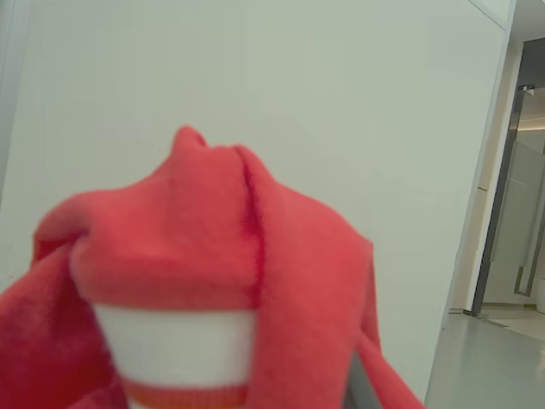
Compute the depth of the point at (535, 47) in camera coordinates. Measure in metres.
It's 3.745 m away.
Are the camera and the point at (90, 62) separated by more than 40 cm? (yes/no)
Yes.
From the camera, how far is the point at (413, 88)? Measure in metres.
It's roughly 0.891 m from the lens.
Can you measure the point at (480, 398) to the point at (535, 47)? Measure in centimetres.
318.9 cm or so.
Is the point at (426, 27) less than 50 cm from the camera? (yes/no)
No.
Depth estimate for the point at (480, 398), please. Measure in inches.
Estimated at 76.1 in.
